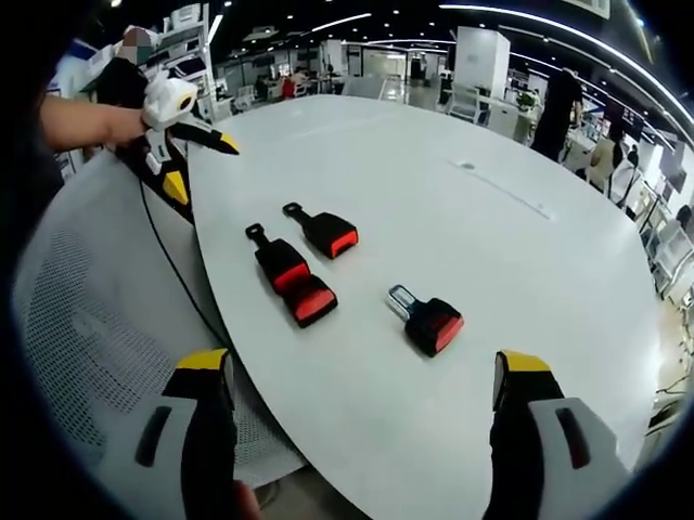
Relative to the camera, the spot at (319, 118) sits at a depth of 0.892 m.
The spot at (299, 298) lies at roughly 0.236 m from the camera.
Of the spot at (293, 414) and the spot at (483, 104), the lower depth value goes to the spot at (293, 414).
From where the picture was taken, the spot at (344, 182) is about 0.463 m away.
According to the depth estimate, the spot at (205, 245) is 0.336 m from the camera.
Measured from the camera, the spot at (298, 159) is 0.555 m away.
